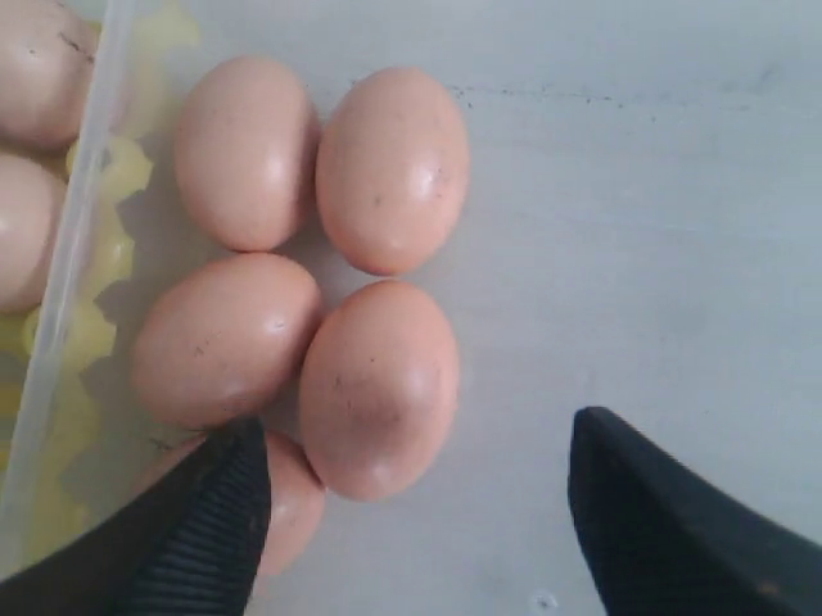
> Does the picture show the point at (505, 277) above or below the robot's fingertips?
Above
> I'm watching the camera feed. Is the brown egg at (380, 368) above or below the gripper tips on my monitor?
Above
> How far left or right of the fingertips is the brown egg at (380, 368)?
Left: 0.8 cm
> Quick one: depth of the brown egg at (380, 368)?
Approximately 15.6 cm
